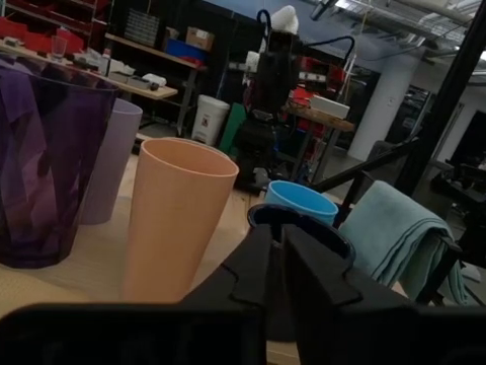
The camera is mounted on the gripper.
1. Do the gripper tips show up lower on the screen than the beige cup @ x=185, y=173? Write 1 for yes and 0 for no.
1
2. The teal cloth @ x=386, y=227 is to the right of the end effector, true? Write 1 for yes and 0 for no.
1
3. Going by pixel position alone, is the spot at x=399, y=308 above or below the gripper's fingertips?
below
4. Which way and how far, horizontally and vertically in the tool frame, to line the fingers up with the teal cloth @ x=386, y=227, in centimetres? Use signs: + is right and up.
11.6, -8.5
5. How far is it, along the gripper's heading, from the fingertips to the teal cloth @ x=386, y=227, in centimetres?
17.8
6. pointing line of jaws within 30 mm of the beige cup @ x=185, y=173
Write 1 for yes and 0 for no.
0
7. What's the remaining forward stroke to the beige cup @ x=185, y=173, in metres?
0.137
